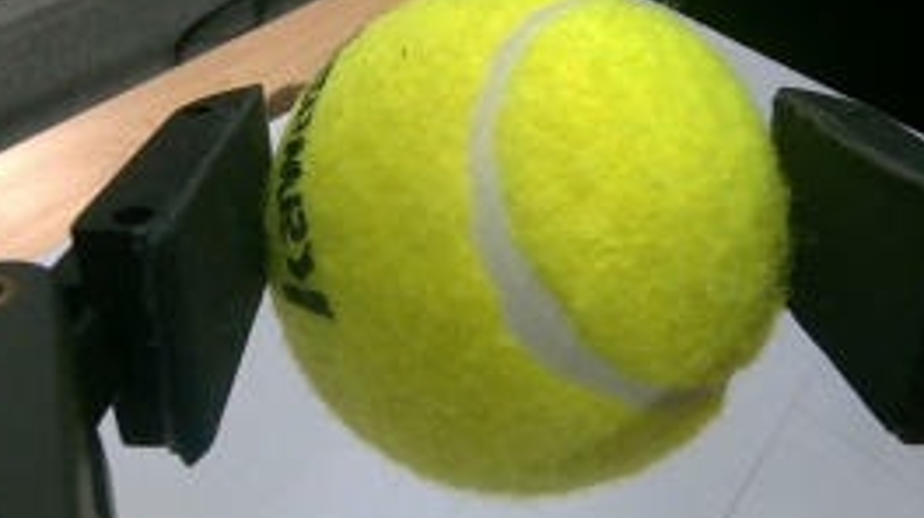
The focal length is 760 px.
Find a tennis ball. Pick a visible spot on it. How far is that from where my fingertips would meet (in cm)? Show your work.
Where the fingertips would meet: pixel (501, 173), depth ≈ 10.8 cm
Tennis ball: pixel (526, 211), depth ≈ 8.2 cm
Ahead = object depth − fingertip depth = 8.2 − 10.8 = -2.6 cm
Right of the fingertips ≈ 0.2 cm
Down from the fingertips ≈ 0.5 cm
Straight-line distance = √(ahead² + right² + down²) = √((-2.6)² + 0.2² + 0.5²) = 2.7 cm
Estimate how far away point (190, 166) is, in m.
0.09
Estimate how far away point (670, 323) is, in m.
0.09
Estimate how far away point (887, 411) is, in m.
0.09
